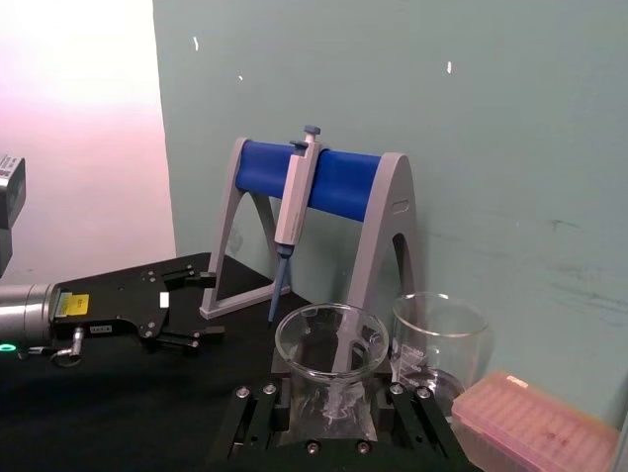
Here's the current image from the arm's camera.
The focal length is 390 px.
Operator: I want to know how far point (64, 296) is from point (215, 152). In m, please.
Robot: Best guess: 0.535 m.
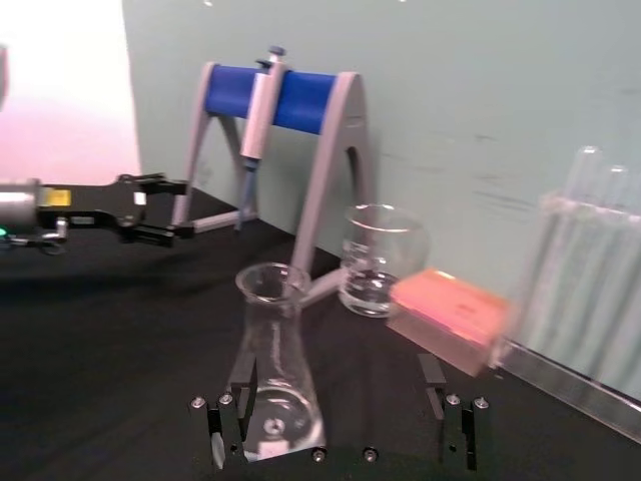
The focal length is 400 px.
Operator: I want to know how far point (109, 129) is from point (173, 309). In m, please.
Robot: Best guess: 0.781 m.
